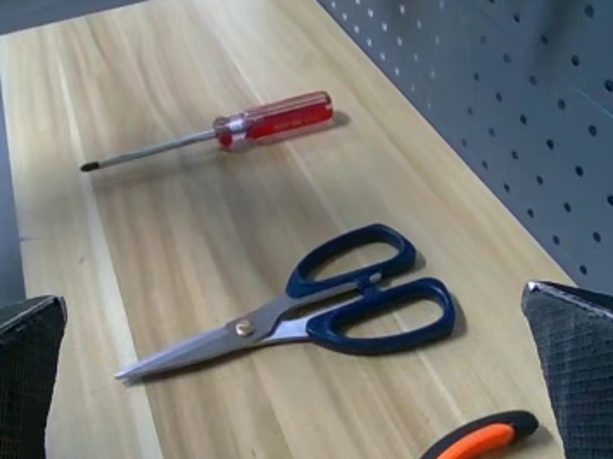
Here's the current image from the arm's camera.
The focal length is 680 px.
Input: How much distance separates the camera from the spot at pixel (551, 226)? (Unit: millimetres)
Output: 390 millimetres.
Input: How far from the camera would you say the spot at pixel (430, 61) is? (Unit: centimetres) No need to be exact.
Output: 47 centimetres.
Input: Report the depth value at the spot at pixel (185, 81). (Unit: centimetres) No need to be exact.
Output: 55 centimetres.
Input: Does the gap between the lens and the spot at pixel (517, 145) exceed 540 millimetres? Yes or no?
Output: No.
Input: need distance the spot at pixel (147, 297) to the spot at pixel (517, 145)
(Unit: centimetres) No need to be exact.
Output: 23 centimetres.
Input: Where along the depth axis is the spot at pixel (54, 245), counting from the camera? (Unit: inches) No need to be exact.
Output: 16 inches.
